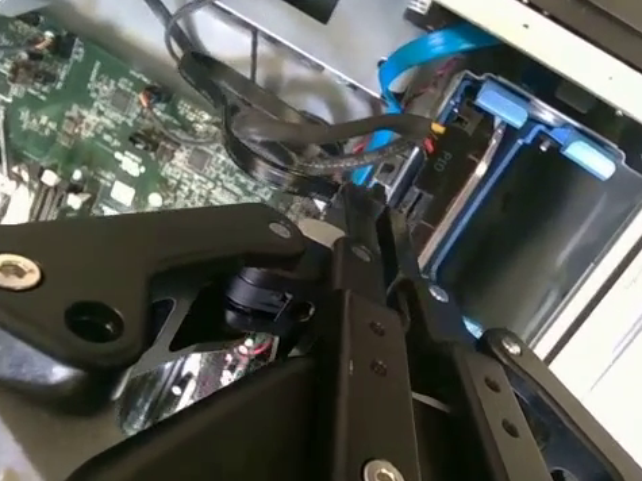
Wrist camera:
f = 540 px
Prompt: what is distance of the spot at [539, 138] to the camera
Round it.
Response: 8 inches

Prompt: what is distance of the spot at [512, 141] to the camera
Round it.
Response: 8 inches

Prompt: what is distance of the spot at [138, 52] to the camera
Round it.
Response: 13 inches

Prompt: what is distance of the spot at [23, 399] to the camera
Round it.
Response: 3 inches

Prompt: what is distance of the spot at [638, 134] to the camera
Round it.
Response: 6 inches

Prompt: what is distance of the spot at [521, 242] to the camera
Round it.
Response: 10 inches

